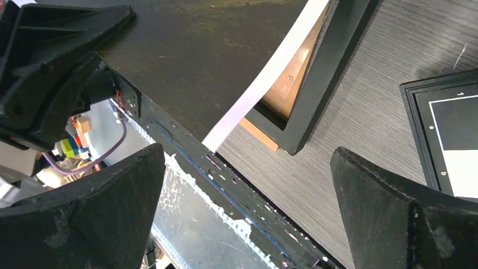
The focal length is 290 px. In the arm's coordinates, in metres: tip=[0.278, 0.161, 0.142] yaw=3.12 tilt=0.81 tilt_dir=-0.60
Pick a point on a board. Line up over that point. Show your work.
Board: pixel (474, 110)
Where the gripper would land: (354, 85)
Error right in the image ~ 0.084 m
Error up in the image ~ 0.010 m, ignoring height (the point only appears below the landing spot because of the viewpoint)
Image right, in the arm's axes = (cos(yaw), sin(yaw)) = (cos(3.12), sin(3.12)) = (-1.000, 0.022)
Image up, in the arm's axes = (-sin(yaw), cos(yaw)) = (-0.022, -1.000)
Move = error right * image right + error up * image up = 0.084 * (-1.000, 0.022) + 0.010 * (-0.022, -1.000) = (-0.084, -0.008) m
Target = tip + move = (0.278, 0.161) + (-0.084, -0.008) = (0.194, 0.153) m
Length of the move = sqrt((-0.084)**2 + (-0.008)**2) = 0.084 m
Already lined up (within 0.02 m)? 0.084 >= 0.02, so no
